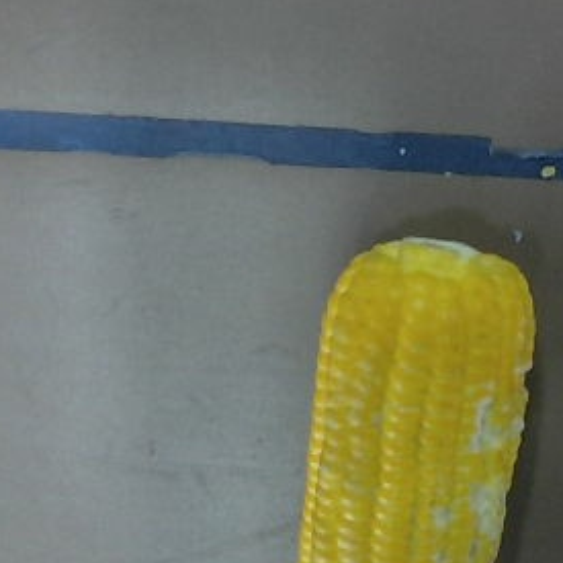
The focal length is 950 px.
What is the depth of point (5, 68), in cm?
24.5
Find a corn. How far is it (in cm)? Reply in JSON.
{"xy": [428, 328], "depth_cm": 22.0}
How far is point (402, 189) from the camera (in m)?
0.250
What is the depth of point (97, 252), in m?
0.257
